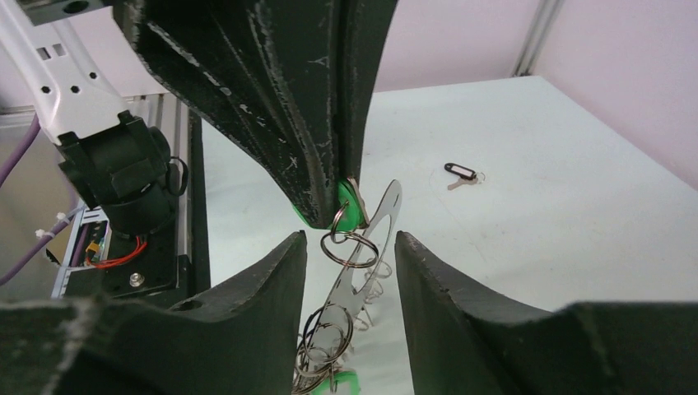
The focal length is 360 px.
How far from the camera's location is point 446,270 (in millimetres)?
100

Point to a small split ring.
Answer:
(349, 247)

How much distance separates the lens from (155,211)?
38.4cm

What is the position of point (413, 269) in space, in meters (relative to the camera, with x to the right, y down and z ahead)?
(0.019, 0.022, 0.110)

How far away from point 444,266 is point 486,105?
2.098 feet

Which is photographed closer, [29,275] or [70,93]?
[70,93]

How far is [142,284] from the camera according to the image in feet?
1.189

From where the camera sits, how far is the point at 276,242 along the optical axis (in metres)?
0.422

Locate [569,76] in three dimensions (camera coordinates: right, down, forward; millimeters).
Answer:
(442, -250, 714)

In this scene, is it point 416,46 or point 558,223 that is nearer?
point 558,223

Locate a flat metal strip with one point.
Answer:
[380,218]

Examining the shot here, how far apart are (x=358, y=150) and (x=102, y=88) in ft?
0.993

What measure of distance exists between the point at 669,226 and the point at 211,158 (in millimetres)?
651

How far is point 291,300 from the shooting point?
0.376 feet

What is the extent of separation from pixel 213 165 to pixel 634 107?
2.309ft

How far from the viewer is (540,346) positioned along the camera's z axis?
44mm

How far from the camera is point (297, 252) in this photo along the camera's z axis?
0.126 m

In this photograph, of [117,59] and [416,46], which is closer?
[117,59]

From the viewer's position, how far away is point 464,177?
520 mm
